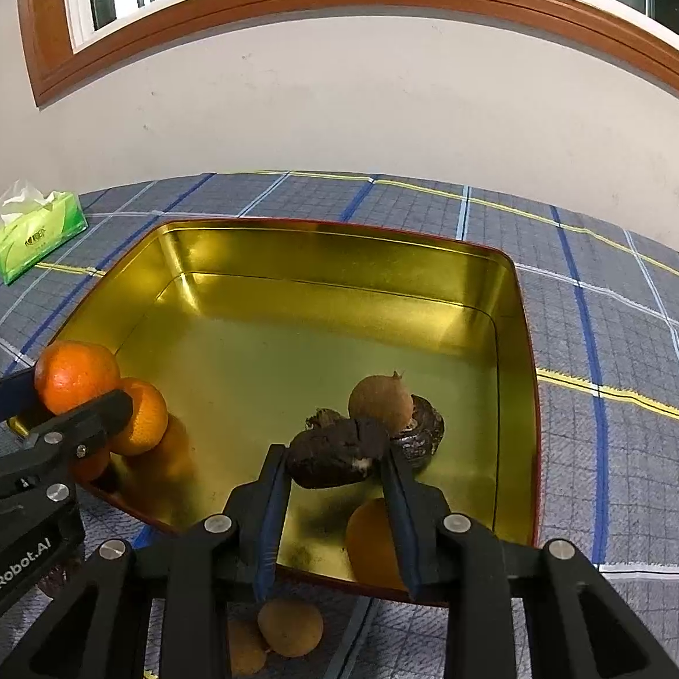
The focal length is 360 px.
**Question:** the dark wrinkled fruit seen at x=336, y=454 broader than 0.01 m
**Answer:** Yep

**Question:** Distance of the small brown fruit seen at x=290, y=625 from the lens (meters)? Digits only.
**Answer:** 0.10

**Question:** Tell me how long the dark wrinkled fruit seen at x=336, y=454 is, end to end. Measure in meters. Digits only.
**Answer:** 0.03

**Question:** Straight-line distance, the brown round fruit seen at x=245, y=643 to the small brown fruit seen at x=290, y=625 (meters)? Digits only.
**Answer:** 0.02

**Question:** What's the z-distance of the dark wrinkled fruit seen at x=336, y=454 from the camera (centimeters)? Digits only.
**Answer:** 11

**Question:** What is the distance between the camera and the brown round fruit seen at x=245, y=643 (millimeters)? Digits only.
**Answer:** 96

